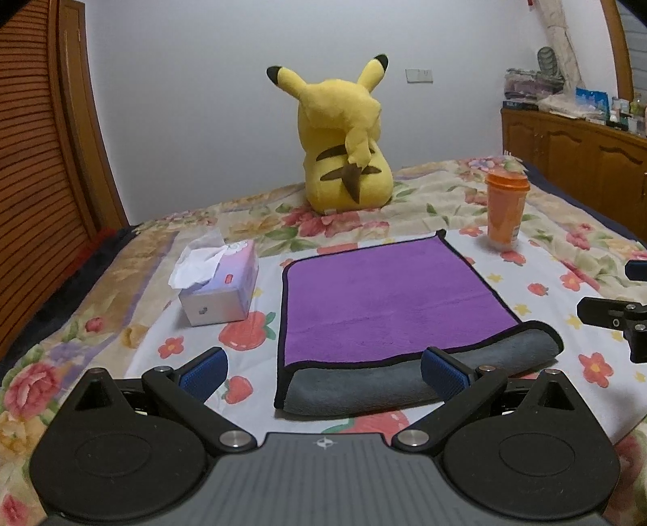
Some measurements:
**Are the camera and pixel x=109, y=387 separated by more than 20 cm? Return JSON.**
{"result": false}

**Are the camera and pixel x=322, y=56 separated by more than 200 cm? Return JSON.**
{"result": false}

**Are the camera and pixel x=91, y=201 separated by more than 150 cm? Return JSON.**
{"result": false}

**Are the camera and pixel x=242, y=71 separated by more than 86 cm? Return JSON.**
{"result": true}

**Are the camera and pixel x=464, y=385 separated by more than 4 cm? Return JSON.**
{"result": true}

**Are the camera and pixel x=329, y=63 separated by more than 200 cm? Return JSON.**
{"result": false}

